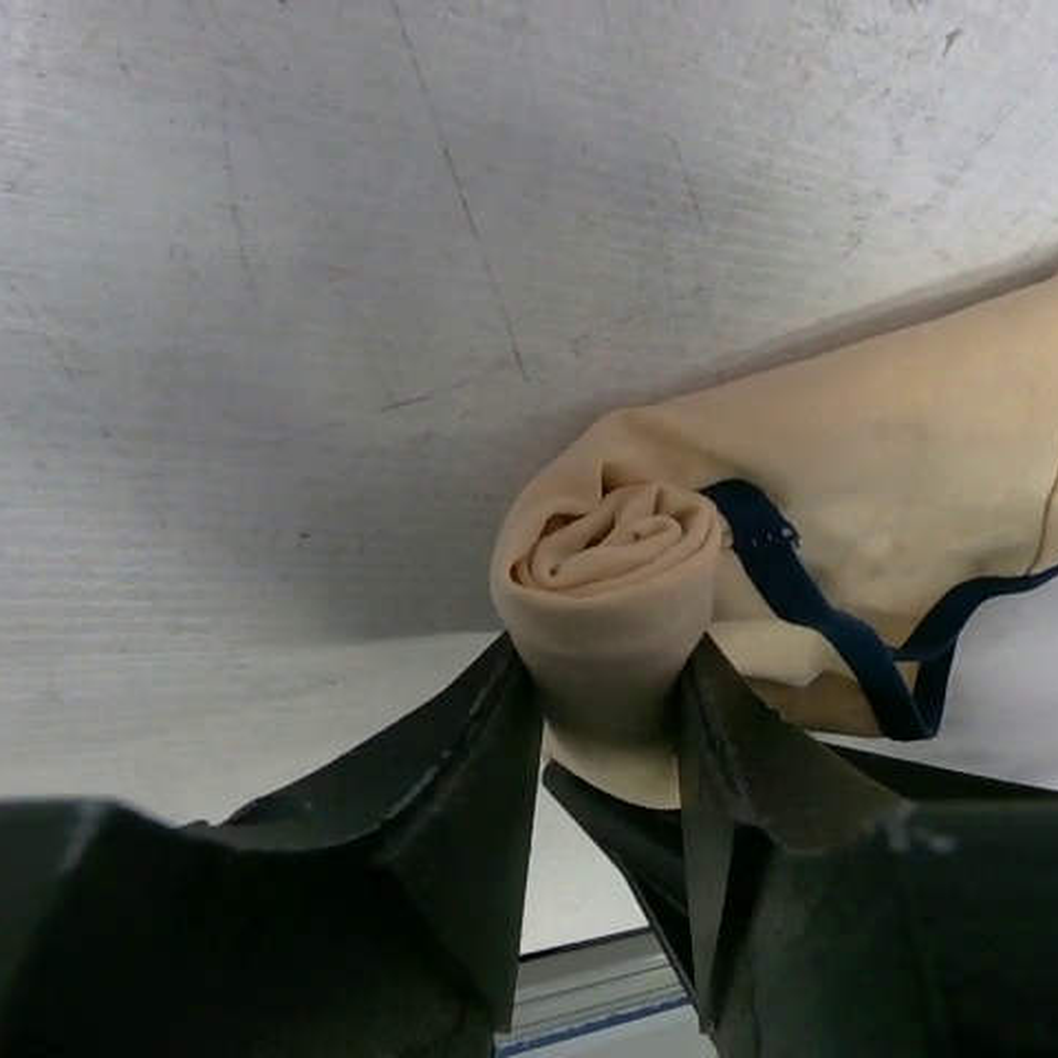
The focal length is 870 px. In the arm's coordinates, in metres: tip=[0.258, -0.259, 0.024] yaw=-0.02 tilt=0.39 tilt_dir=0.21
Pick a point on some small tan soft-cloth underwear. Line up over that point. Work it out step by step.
Small tan soft-cloth underwear: at (981, 441)
Going straight down, the gripper lands at: (612, 638)
Gap right in the image ≈ 0.068 m
Gap up in the image ≈ 0.025 m
Image right, in the arm's axes = (cos(yaw), sin(yaw)) = (cos(-0.02), sin(-0.02)) = (1.000, -0.020)
Image up, in the arm's axes = (-sin(yaw), cos(yaw)) = (0.020, 1.000)
Move = gap right × image right + gap up × image up = 0.068 × (1.000, -0.020) + 0.025 × (0.020, 1.000) = (0.069, 0.024) m
Target = tip + move = (0.258, -0.259) + (0.069, 0.024) = (0.327, -0.235) m
Distance to move = √(0.069² + 0.024²) = 0.073 m
Lined up already (within 0.02 m)? 0.073 ≥ 0.02, so no
